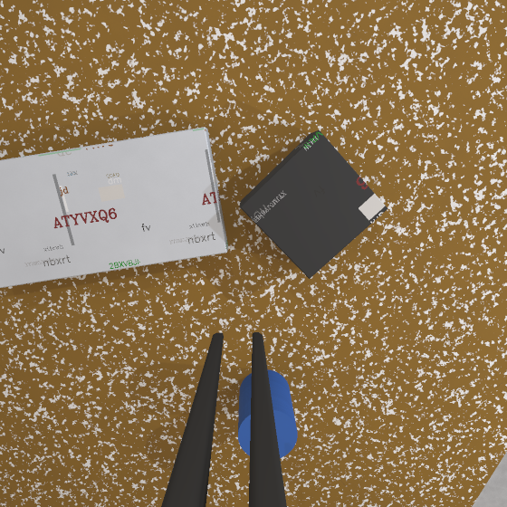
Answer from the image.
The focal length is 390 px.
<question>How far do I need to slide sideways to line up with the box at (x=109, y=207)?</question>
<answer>That's 103 mm left.</answer>
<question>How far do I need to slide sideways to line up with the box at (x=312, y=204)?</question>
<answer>That's 48 mm right.</answer>
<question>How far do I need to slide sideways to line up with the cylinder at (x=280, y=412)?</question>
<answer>That's 27 mm right.</answer>
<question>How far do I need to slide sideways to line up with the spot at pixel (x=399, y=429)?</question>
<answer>That's 145 mm right.</answer>
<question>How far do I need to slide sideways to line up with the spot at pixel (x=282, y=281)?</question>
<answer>That's 31 mm right.</answer>
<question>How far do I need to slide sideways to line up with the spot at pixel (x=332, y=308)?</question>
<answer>That's 75 mm right.</answer>
